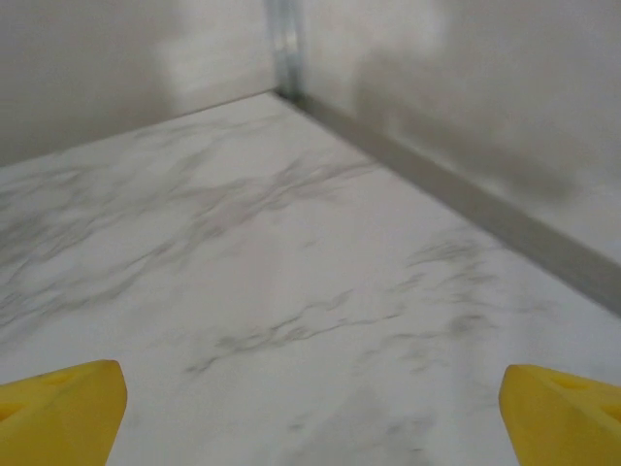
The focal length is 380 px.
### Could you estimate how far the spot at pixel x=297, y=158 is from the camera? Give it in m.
The depth is 0.354m.

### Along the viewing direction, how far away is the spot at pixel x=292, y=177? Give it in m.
It's 0.329m away.

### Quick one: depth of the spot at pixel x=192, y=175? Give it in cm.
34.7cm, roughly.

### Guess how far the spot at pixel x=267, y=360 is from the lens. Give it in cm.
Roughly 19.3cm.

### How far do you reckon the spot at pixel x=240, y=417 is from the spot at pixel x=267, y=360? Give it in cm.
They're about 3.0cm apart.

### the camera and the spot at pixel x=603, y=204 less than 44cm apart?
yes

